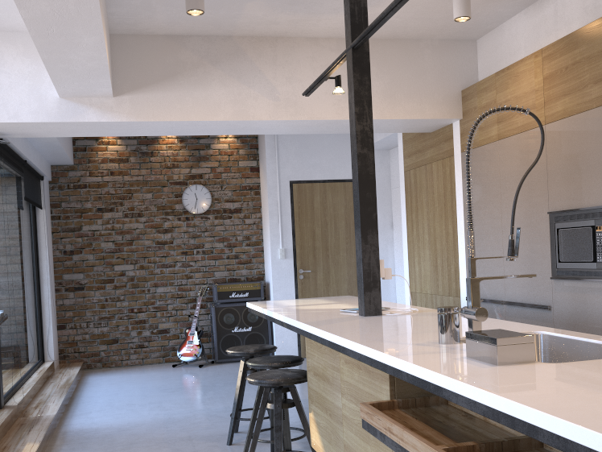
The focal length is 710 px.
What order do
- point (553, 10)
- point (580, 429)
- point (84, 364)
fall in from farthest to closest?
point (84, 364)
point (553, 10)
point (580, 429)

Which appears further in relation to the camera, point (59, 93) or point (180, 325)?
point (180, 325)

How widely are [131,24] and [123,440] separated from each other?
2.88m

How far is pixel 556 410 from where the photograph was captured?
1.46 meters

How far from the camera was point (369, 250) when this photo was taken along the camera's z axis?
377 centimetres

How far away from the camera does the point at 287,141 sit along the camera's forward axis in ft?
28.2

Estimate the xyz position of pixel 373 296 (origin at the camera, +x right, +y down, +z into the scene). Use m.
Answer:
(0.39, 0.38, 3.76)

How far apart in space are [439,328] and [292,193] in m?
6.09

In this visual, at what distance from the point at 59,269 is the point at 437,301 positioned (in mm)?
4563

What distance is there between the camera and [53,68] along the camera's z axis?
4287mm

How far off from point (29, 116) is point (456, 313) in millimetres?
3590

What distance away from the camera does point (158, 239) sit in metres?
8.64

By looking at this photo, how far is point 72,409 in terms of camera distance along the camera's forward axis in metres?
6.12

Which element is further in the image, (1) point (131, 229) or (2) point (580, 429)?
(1) point (131, 229)

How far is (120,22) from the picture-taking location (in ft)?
16.0

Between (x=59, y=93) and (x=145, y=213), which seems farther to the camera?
(x=145, y=213)

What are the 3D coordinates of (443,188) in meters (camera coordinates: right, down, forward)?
(1.21, -0.31, 6.07)

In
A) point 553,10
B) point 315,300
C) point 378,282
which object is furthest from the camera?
point 315,300

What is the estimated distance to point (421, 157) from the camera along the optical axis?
6.52 meters

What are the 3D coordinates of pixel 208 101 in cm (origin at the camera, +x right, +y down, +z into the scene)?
(-67, -90, 524)

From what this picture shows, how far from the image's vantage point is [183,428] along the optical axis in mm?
5238

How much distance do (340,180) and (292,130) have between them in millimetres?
2923

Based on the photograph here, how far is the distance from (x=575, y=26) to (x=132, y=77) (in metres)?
2.97
